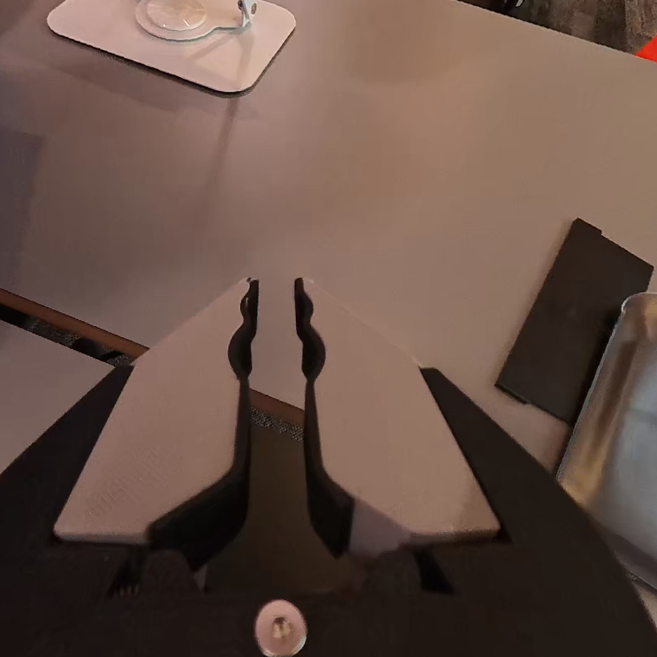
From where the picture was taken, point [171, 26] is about 17.1in away.
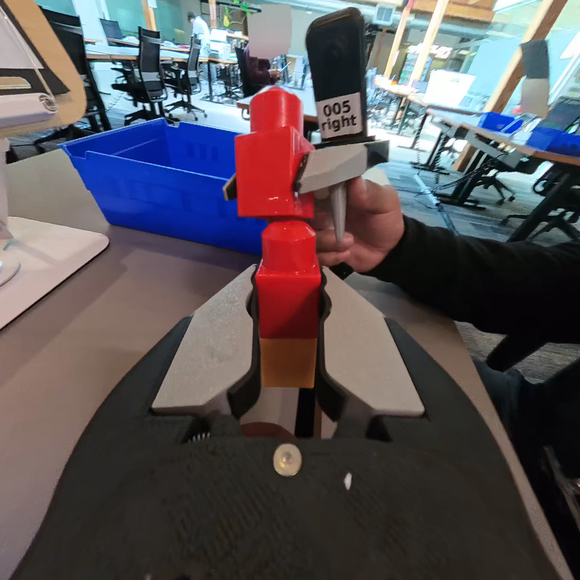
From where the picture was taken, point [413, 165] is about 146.5in away.
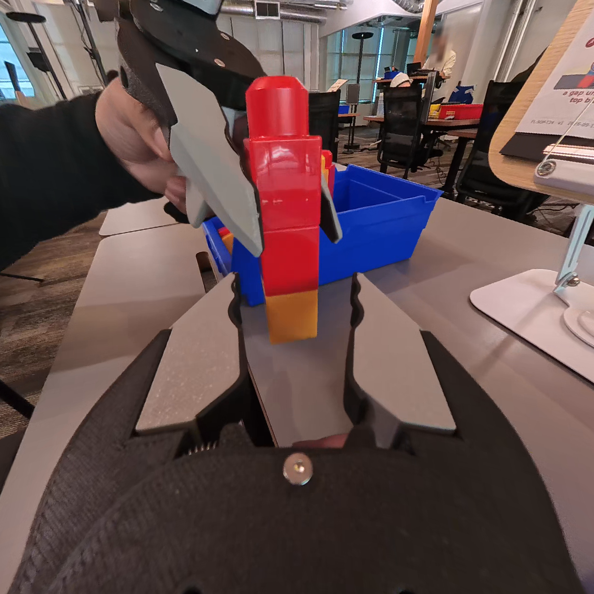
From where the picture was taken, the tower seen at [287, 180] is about 4.4in away.
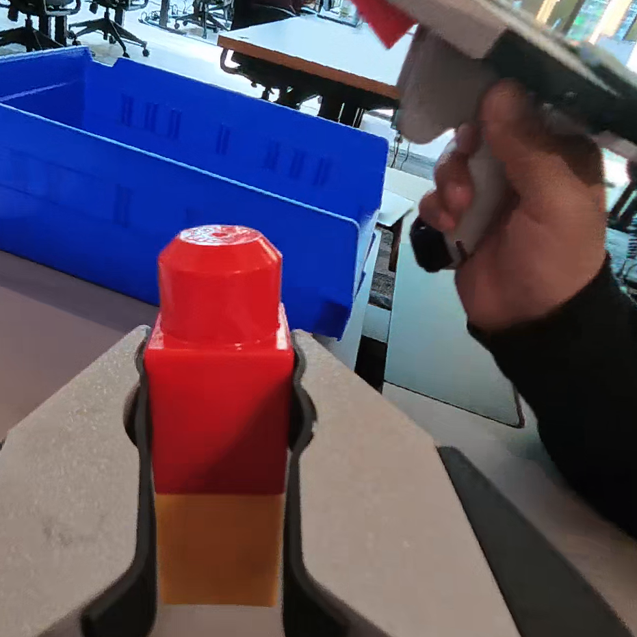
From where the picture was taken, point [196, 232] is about 4.8in away.
